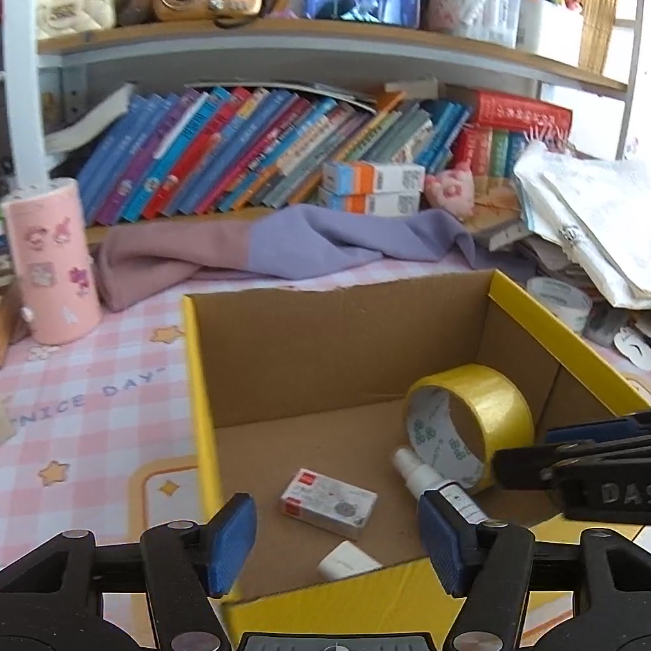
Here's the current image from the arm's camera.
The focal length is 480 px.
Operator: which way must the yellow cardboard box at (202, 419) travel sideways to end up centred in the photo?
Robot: Right
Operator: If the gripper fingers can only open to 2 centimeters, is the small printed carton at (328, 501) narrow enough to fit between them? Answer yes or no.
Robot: No
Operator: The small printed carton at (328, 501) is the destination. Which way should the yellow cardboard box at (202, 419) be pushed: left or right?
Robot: Right
